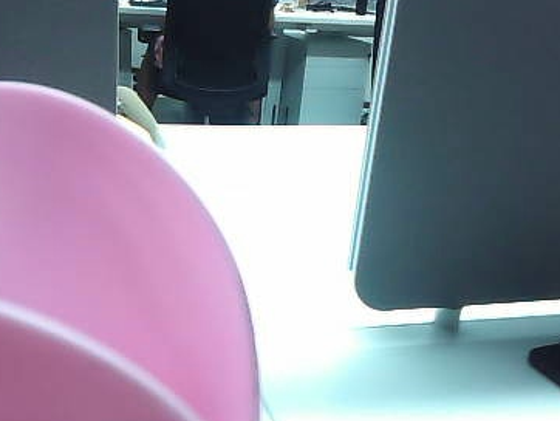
Input: what is distance of the point at (336, 403) to the camera
No need to be exact.
Output: About 51 cm from the camera.
Input: Measure the point at (336, 403) to the point at (358, 16), straight line. No need to be exact.
Output: About 333 cm, straight-line.
Input: I want to know how far the point at (358, 16) is from the camera. No need to be exact.
Output: I'd estimate 363 cm.
Input: Tell me the distance from the viewpoint to the point at (348, 42). No need to be exact.
Output: Looks like 380 cm.
Input: Of the two, the point at (282, 418) and the point at (557, 364), which one is farther back?
Output: It's the point at (557, 364).
Input: Find the distance between the point at (557, 124) and the camera. No need to be exact.
Output: 58 cm or so.
Input: Estimate the distance from the camera to the point at (406, 119). No need to be exact.
Output: About 54 cm from the camera.
